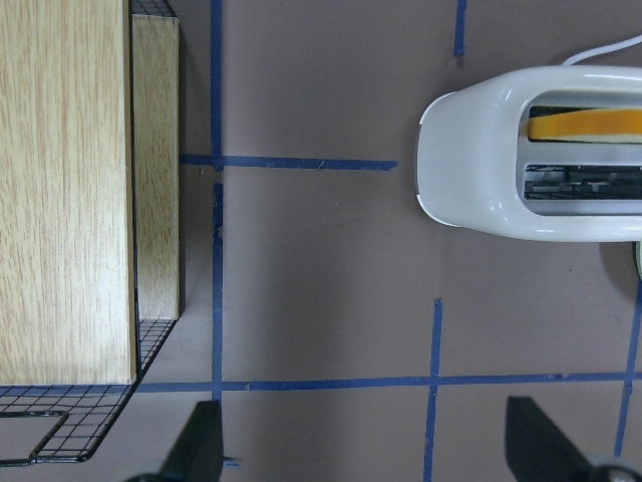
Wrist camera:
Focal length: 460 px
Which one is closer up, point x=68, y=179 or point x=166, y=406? point x=68, y=179
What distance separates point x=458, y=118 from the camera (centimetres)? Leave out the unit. 39.0
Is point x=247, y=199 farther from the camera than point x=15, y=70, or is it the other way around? point x=247, y=199
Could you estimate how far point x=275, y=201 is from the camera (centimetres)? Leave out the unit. 47.9
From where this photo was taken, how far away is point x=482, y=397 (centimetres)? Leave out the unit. 53.9
